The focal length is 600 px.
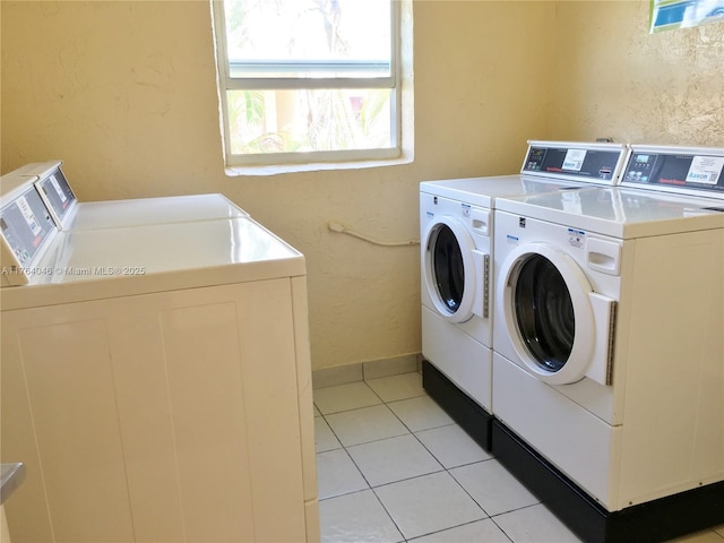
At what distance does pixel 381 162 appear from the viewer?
10.0 feet

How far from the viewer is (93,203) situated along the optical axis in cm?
247

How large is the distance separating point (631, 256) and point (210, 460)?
1200 millimetres

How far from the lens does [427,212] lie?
2.75 meters

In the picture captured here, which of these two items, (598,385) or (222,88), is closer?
(598,385)

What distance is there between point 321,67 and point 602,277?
1826 millimetres

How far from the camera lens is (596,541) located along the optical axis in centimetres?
186

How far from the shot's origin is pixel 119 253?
1.46 m

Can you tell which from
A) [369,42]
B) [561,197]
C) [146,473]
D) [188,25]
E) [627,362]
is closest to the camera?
[146,473]

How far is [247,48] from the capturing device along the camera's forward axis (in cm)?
282

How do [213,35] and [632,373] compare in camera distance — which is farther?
[213,35]

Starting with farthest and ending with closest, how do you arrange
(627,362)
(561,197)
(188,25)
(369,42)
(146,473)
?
(369,42) > (188,25) > (561,197) > (627,362) > (146,473)

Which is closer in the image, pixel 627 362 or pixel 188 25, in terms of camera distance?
pixel 627 362

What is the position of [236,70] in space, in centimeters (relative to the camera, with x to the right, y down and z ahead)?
(-59, -94, 283)

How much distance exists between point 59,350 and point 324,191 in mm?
1817

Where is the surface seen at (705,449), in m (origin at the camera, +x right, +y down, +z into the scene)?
(1.08, 0.56, 1.90)

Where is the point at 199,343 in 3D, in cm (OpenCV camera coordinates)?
(-35, 15, 130)

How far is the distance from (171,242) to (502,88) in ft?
7.05

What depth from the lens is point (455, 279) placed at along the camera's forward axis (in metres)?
2.75

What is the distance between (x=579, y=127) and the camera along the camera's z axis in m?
3.01

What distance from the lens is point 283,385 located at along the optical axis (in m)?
1.38

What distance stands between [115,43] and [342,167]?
1103 millimetres

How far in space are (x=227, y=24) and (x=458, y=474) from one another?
7.20 ft
